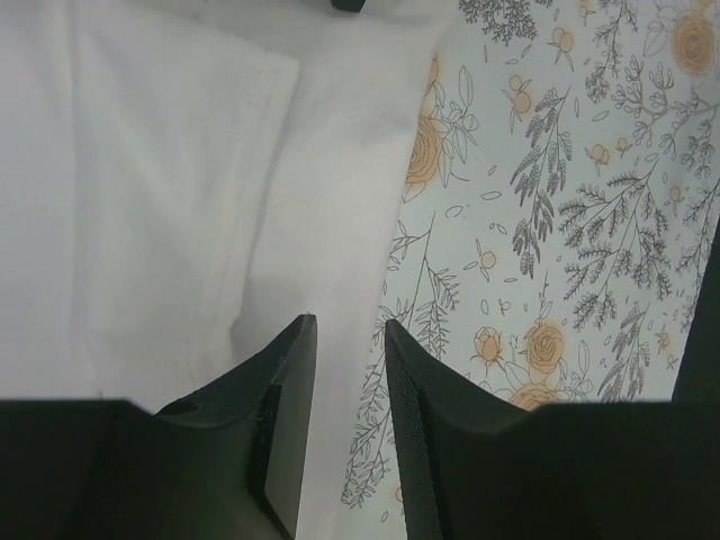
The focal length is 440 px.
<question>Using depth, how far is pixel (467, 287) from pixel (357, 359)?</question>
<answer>0.071 m.</answer>
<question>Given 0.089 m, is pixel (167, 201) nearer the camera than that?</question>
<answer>No.</answer>
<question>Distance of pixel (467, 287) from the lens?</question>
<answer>0.236 m.</answer>
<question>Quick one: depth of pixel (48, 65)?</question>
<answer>0.171 m.</answer>
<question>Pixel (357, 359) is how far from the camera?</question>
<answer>0.218 m.</answer>
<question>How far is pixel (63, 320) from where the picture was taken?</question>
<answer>0.177 m.</answer>
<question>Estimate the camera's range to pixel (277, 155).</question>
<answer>0.201 m.</answer>
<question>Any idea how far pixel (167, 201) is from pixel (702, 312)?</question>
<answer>0.341 m.</answer>
